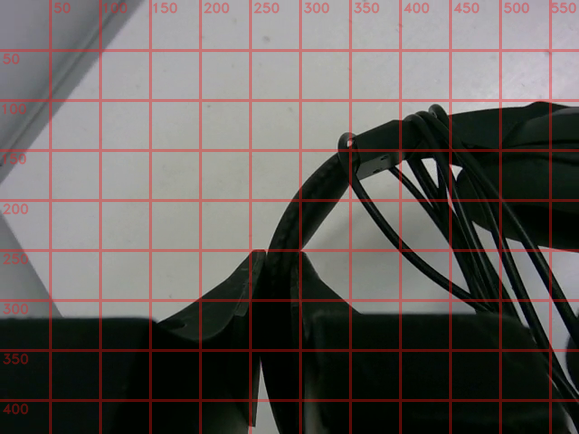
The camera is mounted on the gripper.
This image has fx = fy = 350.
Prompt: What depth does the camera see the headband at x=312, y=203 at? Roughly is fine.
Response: Roughly 13 cm.

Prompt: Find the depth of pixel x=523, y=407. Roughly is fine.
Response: It's roughly 3 cm from the lens.

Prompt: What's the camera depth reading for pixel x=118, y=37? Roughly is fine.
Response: About 45 cm from the camera.

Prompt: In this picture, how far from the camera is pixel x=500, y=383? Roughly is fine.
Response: I'd say 3 cm.

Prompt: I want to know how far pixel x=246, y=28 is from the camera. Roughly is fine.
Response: 39 cm or so.

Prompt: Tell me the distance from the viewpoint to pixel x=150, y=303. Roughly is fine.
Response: Roughly 45 cm.

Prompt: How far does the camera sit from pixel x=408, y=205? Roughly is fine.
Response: About 34 cm from the camera.

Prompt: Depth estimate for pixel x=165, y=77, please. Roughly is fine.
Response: Roughly 43 cm.

